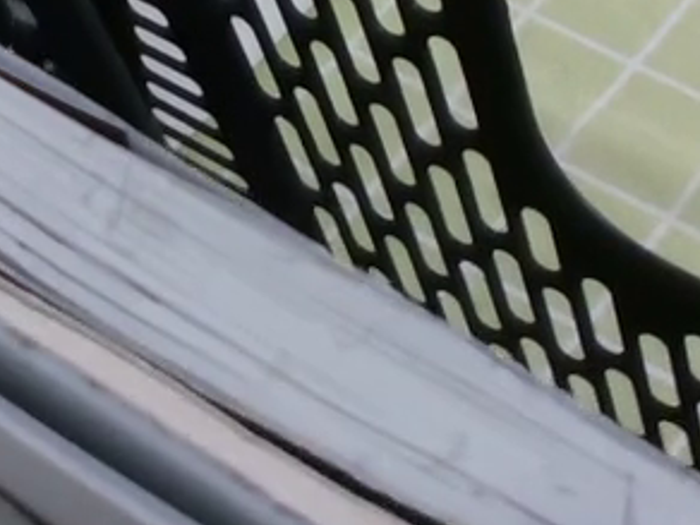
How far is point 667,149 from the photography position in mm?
492

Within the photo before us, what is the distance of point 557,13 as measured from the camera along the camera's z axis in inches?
20.56

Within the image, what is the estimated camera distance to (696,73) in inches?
20.11

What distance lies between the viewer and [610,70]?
50.8 centimetres

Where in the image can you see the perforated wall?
[379, 116]

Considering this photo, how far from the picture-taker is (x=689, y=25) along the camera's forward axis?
523mm
